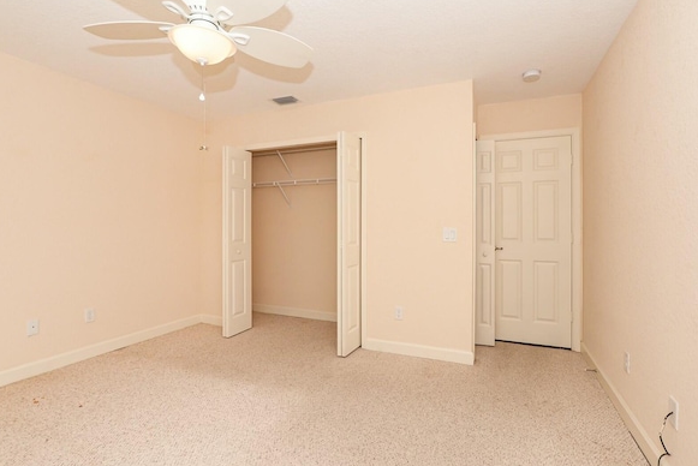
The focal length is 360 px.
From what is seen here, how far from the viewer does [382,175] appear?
11.2 feet

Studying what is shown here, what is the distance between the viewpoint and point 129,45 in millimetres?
2610

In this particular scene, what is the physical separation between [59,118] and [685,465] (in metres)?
4.61

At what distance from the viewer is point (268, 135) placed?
4093 millimetres

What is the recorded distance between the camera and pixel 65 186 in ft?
10.3

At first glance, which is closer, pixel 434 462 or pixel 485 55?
pixel 434 462

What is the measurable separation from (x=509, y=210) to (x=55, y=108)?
4212 millimetres

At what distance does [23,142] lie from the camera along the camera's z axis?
9.45 ft

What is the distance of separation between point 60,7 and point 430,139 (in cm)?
269

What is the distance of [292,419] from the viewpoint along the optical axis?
7.25 feet

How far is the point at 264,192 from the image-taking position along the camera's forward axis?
479 cm

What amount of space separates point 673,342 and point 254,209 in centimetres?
435

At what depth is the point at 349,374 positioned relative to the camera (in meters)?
2.88

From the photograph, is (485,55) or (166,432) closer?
(166,432)

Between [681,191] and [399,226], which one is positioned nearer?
[681,191]

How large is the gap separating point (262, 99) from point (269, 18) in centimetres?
151

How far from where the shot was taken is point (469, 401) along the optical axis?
240cm

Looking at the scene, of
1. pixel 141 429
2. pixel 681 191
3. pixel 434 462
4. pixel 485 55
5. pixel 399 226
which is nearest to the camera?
pixel 681 191

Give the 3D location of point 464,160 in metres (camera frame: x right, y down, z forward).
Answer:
(1.00, -0.63, 3.09)

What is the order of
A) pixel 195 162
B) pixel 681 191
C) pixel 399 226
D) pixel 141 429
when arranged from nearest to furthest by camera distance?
pixel 681 191
pixel 141 429
pixel 399 226
pixel 195 162

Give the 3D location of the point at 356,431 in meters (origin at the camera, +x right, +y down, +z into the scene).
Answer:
(0.04, 1.14, 2.07)

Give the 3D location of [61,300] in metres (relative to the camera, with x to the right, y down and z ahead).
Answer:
(-2.44, 0.58, 3.13)

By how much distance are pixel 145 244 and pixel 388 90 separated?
2946 mm
